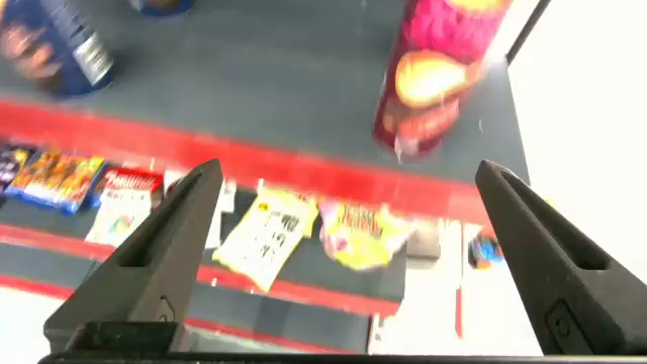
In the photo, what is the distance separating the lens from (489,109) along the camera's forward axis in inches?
13.28

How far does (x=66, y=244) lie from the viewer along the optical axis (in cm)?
66.6

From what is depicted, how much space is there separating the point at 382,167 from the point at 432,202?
0.057 metres

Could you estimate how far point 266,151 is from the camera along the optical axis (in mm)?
290

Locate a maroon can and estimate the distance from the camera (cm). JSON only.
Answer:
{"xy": [439, 75], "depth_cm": 21.6}

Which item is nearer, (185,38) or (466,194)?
(466,194)

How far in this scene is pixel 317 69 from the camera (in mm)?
353

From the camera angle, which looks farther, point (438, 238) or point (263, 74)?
point (438, 238)

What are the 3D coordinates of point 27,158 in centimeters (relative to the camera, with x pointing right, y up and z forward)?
(-64.5, 5.6, 72.7)

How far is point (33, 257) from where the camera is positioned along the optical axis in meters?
1.023

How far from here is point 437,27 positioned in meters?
0.194

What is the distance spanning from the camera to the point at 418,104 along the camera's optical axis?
23.9 cm

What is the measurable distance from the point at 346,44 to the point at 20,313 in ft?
4.200

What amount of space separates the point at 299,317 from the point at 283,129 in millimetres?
813

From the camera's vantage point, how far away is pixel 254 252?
64.3 cm

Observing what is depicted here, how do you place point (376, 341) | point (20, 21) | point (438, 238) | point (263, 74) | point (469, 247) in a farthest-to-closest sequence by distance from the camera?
point (438, 238) > point (376, 341) > point (469, 247) > point (263, 74) > point (20, 21)

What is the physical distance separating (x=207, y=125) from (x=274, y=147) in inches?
2.54

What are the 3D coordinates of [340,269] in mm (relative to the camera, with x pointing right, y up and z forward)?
(37, -172, 663)
